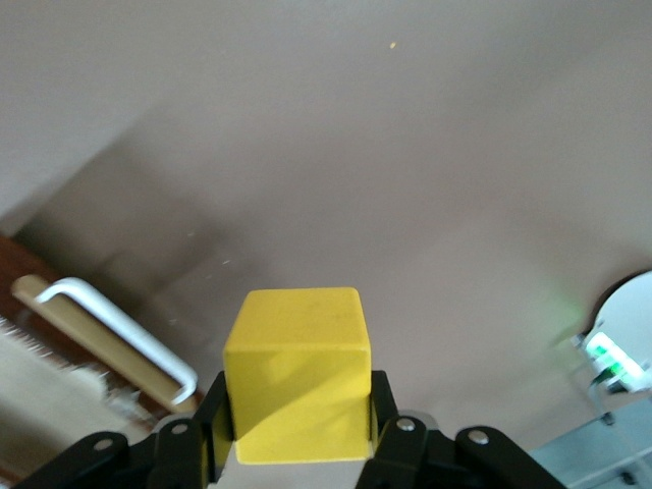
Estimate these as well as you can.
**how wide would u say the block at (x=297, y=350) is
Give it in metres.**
I'd estimate 0.050 metres.

